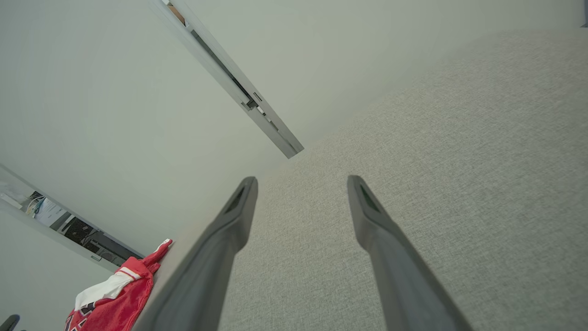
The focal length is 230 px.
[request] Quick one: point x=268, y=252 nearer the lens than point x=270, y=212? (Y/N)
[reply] Y
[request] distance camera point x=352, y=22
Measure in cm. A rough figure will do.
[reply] 63 cm
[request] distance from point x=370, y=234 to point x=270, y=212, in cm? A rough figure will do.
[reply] 31 cm
